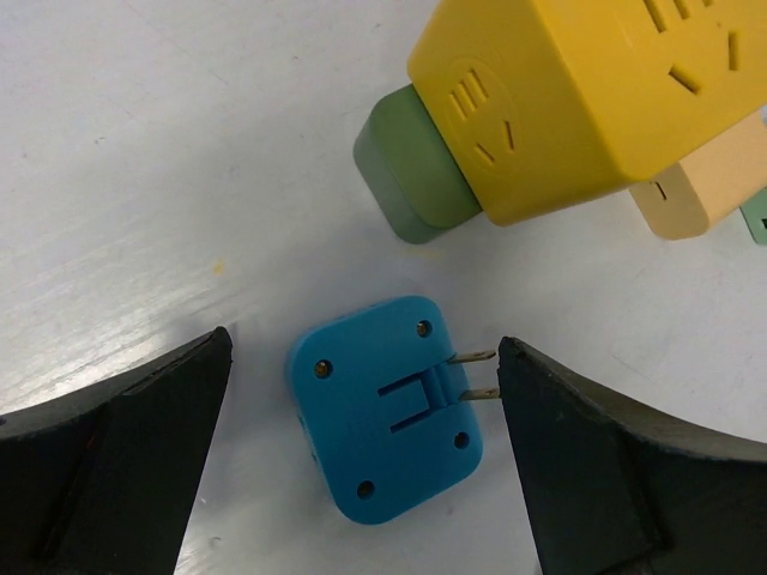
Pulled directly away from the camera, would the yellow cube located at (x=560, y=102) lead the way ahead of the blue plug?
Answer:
no
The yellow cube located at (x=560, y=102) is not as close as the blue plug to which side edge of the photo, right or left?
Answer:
left
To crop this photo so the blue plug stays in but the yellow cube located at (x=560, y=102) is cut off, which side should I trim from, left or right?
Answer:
right
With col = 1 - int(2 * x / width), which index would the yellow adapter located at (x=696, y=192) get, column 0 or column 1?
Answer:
column 0
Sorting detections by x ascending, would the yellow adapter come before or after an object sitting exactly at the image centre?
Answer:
after
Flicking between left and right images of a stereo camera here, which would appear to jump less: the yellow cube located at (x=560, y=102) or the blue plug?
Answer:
the blue plug
